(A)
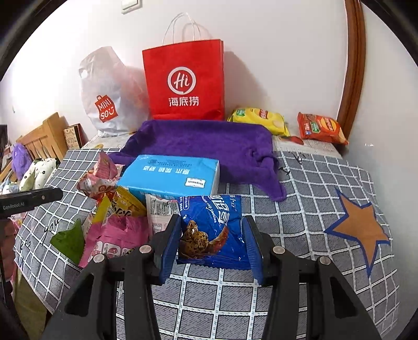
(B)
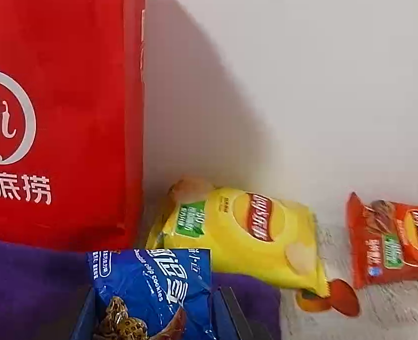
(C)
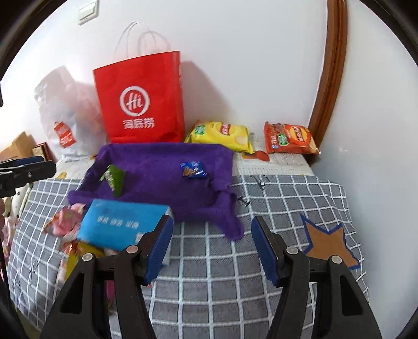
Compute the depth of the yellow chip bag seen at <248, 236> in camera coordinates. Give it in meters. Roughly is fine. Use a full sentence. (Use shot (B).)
The camera depth at the yellow chip bag seen at <248, 236> is 0.30 meters.
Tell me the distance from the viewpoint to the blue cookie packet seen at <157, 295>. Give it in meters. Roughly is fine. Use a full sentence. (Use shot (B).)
Seen from the camera, the blue cookie packet seen at <157, 295> lies at a depth of 0.10 meters.
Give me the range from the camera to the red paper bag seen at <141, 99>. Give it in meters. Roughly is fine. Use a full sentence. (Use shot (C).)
The red paper bag seen at <141, 99> lies at roughly 0.34 meters from the camera.
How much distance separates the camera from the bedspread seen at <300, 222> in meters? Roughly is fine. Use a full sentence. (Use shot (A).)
As far as I can tell, the bedspread seen at <300, 222> is 0.22 meters from the camera.
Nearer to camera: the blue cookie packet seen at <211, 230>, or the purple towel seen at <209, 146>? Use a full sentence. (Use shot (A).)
The nearer to the camera, of the blue cookie packet seen at <211, 230> and the purple towel seen at <209, 146>, is the blue cookie packet.
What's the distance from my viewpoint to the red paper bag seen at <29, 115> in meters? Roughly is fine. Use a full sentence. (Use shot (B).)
The estimated depth of the red paper bag seen at <29, 115> from the camera is 0.20 meters.
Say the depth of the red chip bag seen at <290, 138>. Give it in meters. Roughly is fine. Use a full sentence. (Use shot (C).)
The camera depth at the red chip bag seen at <290, 138> is 0.45 meters.
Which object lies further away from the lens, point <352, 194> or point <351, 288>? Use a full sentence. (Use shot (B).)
Comparing point <351, 288> and point <352, 194>, the more distant object is point <352, 194>.
